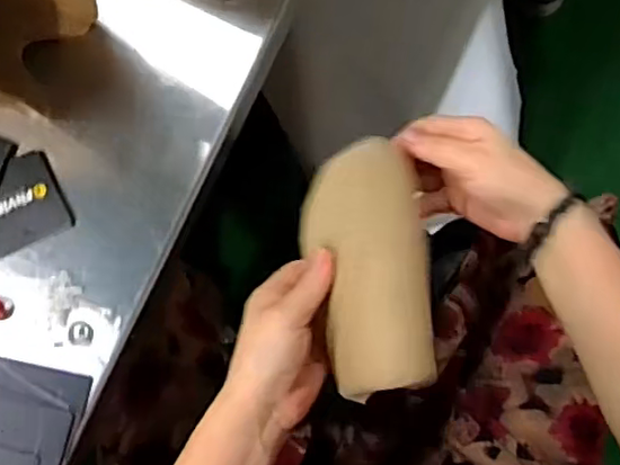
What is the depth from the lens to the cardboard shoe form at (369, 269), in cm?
47.0
